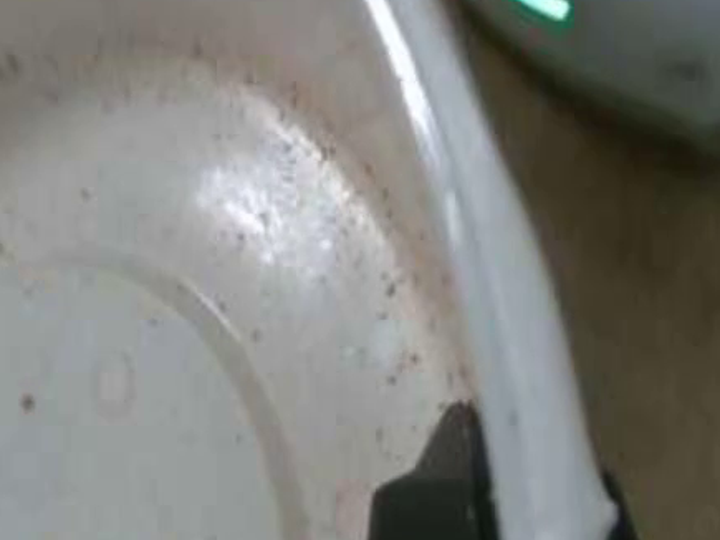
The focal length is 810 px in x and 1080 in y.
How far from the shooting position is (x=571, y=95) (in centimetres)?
69.2

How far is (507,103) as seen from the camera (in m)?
0.709

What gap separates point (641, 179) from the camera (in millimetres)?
662

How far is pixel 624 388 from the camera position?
65.1 cm

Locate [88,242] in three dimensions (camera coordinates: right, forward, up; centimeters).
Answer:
(-6.8, 21.4, 0.5)

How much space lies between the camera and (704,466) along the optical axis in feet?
2.047

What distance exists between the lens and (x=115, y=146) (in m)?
0.210

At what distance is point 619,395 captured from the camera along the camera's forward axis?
2.137 ft

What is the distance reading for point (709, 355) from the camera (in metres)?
0.630

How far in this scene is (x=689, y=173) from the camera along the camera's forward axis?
0.650 m
